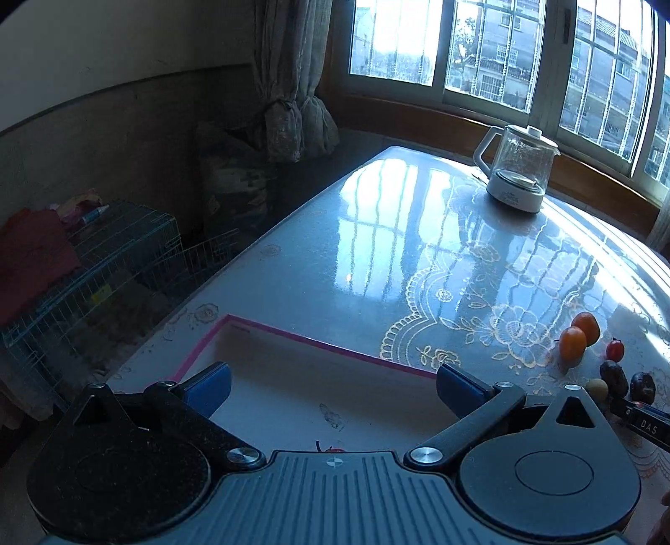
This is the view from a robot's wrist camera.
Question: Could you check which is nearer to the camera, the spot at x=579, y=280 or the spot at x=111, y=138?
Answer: spot at x=579, y=280

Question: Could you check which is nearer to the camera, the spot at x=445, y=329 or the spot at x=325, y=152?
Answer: spot at x=445, y=329

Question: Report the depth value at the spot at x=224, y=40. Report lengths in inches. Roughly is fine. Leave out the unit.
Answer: 47

